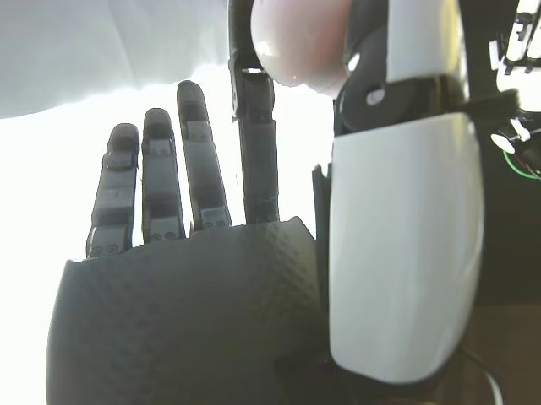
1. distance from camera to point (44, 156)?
247 mm
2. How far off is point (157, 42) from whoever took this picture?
298 mm
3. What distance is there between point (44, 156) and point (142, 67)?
139 mm
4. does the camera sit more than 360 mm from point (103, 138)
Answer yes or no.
no
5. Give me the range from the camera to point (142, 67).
292 mm
